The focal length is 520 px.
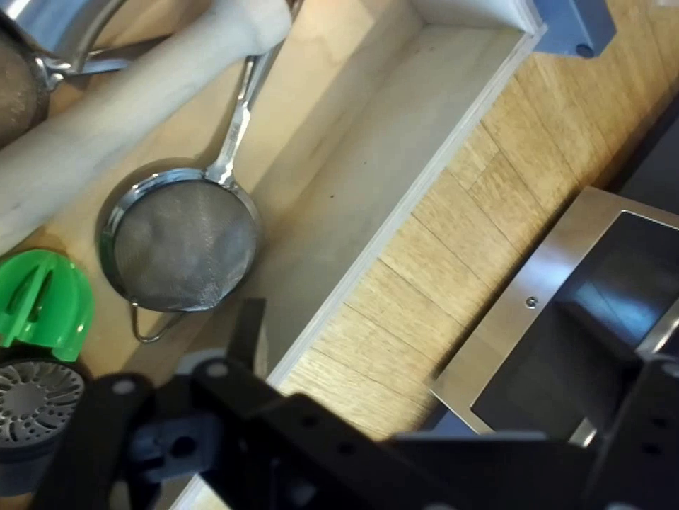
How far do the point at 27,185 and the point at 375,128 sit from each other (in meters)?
0.206

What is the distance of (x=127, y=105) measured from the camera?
24.8 centimetres

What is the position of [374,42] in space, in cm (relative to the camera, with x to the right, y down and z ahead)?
(2.3, -13.9, 34.3)

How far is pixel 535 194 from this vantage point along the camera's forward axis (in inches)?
56.01

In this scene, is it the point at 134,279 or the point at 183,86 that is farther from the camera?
the point at 134,279

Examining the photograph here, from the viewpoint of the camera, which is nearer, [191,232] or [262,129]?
[191,232]

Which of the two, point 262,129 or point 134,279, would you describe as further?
point 262,129

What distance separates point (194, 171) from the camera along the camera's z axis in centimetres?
29.9

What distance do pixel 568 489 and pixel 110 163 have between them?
246 millimetres

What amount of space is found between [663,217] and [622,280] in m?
0.187

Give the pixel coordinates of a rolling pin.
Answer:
[41, 170]

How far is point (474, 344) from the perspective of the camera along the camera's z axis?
4.776 ft

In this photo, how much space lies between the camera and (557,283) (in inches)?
55.15

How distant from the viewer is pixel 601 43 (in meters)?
0.295

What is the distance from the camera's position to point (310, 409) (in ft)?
0.304

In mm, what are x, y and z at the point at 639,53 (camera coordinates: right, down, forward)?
(785, -529, 1421)

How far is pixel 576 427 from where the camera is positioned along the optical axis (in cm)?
122.2

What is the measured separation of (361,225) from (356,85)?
0.105 m
